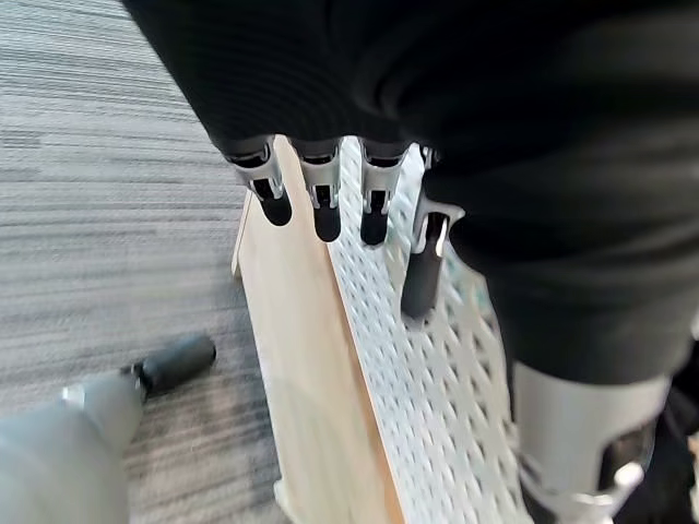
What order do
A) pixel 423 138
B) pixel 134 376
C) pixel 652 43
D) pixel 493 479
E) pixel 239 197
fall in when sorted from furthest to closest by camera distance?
pixel 239 197 > pixel 134 376 > pixel 493 479 > pixel 423 138 > pixel 652 43

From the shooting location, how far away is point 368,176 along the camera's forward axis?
0.437 feet

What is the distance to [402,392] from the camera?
20.7 cm

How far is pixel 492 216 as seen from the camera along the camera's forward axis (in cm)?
5.4

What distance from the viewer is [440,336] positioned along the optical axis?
172 mm

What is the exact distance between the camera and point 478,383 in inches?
6.00

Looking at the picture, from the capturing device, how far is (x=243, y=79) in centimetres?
6.3

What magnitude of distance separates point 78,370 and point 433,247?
23.31 inches

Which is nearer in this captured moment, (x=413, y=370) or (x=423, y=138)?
(x=423, y=138)

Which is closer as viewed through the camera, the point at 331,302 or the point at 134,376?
the point at 331,302

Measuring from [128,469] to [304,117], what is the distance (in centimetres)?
60.4

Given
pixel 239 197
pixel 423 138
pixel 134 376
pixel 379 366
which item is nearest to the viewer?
pixel 423 138

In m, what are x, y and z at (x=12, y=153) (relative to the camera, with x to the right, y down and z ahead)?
(-0.580, -0.217, 0.569)

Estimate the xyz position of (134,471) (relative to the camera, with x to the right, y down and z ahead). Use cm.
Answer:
(-31.8, 27.1, 49.0)

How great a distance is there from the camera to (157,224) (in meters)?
0.612

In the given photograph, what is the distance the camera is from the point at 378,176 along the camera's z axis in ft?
0.432

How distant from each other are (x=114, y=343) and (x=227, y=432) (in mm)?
225

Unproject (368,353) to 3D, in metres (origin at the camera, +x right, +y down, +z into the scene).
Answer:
(0.008, 0.048, 0.228)

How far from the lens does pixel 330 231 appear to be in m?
0.174

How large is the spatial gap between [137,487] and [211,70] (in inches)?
23.97

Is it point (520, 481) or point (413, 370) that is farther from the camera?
point (413, 370)

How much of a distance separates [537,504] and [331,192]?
0.410 feet

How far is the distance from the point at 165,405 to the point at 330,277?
0.434 metres
